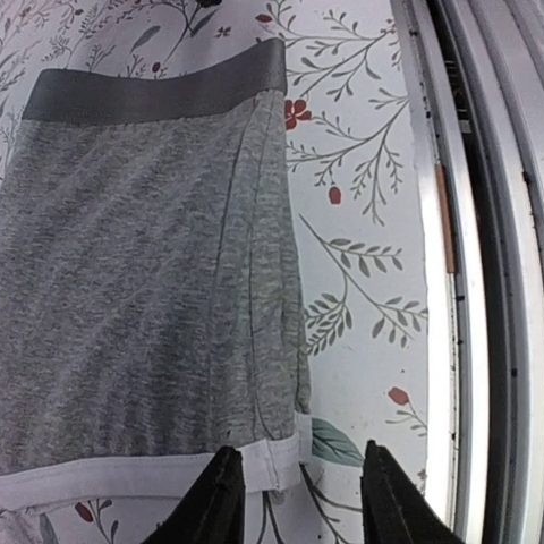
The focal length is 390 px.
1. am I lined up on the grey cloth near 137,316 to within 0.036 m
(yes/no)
No
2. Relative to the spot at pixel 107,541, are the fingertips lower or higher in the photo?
Higher
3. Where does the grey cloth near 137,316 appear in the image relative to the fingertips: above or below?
Above
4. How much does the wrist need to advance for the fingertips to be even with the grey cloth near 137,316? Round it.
7 cm
